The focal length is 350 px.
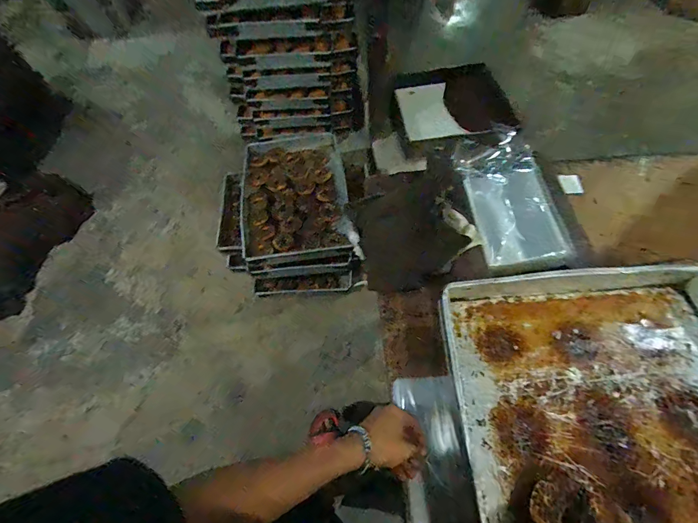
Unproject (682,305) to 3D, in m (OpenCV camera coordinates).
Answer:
(0.509, 0.067, 0.533)

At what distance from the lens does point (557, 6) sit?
6.804 ft

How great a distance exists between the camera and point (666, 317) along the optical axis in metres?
0.530

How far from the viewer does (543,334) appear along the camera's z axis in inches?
20.90

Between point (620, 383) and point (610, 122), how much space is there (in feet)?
7.473

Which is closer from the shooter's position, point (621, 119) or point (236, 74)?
point (236, 74)

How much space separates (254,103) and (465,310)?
1.541 metres

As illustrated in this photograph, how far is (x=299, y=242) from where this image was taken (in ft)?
4.288

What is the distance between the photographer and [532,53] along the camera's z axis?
2.194 meters

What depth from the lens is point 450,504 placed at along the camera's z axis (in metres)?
0.467

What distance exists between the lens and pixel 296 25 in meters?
1.412

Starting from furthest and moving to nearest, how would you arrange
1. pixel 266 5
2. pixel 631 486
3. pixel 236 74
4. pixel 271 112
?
pixel 271 112 → pixel 236 74 → pixel 266 5 → pixel 631 486

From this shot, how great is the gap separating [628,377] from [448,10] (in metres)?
2.585

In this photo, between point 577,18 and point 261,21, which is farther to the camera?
point 577,18

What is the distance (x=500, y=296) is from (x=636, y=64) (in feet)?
7.670

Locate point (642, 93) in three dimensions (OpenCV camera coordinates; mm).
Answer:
(1711, -979, 2041)

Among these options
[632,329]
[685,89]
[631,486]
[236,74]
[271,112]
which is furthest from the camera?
[685,89]

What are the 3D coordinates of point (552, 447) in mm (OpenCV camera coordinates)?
(272, 249, 468)

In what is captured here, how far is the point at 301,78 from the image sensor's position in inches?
62.42

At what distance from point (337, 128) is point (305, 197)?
0.630 m

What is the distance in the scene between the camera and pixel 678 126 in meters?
2.024

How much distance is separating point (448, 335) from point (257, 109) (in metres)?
1.598

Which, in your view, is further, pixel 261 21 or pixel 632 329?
pixel 261 21
